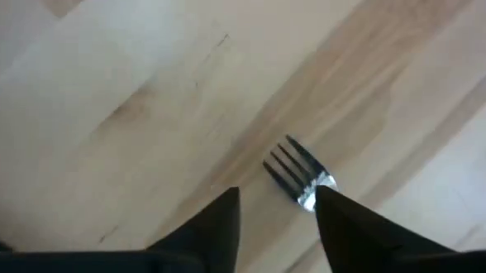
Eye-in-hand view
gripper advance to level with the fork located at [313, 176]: 0.07 m
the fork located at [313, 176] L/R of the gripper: Right
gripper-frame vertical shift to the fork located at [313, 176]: 0.02 m down
